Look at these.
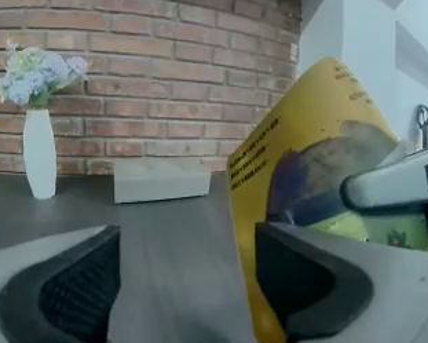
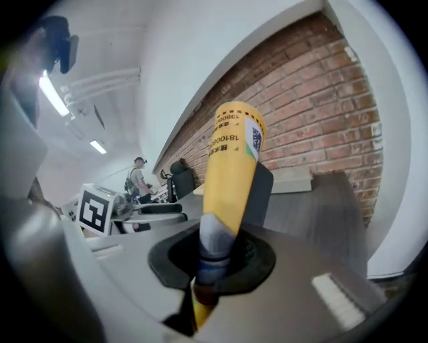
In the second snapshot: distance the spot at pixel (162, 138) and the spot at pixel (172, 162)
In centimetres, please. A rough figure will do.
57
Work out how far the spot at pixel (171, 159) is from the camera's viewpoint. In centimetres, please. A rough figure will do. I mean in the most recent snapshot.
174
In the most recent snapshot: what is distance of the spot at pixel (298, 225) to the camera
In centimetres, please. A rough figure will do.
23
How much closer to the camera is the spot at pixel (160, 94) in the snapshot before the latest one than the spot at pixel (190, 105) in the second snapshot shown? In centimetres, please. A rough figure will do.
10
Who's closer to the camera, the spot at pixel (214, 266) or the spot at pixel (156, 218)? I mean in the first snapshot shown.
spot at pixel (214, 266)
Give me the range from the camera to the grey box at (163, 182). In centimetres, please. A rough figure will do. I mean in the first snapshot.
49
